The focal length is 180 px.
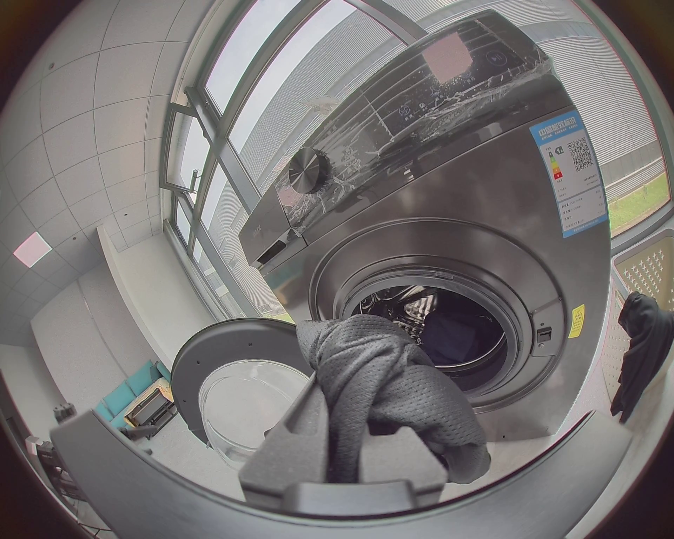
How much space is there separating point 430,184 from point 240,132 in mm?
1735

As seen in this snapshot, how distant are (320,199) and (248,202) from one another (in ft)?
4.432

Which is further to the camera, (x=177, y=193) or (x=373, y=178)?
(x=177, y=193)

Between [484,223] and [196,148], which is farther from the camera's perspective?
[196,148]

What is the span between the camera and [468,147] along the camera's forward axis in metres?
0.122

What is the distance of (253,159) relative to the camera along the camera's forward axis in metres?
1.263

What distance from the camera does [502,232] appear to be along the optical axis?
0.466ft

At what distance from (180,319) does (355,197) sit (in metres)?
3.796

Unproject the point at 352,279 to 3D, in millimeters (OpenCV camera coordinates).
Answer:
(23, 16, 290)

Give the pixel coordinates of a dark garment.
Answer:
(643,344)

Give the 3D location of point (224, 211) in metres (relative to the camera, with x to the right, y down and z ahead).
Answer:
(-1.221, -0.625, 1.737)

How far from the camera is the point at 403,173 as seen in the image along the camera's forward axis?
16.6cm

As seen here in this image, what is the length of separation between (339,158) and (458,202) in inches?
5.36

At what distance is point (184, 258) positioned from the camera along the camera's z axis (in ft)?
9.505

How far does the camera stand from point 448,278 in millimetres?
197

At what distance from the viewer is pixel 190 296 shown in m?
2.852

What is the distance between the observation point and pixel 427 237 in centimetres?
19.3
